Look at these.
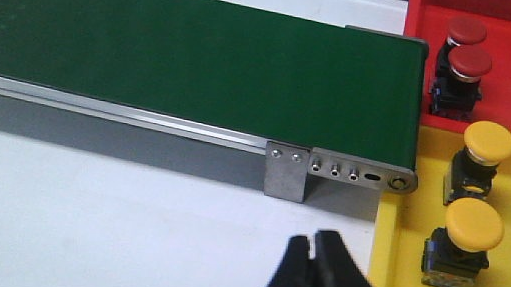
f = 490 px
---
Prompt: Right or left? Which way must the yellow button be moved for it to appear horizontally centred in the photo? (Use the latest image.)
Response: left

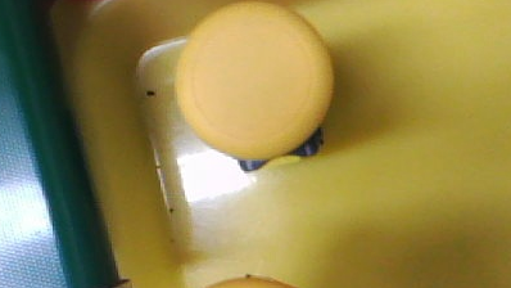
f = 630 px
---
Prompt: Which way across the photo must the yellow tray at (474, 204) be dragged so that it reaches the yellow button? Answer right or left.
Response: left

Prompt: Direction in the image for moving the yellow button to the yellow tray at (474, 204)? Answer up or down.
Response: down

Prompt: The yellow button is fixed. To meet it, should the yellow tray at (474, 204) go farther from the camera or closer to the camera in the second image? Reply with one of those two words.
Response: closer

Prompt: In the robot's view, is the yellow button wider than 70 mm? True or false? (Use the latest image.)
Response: False.

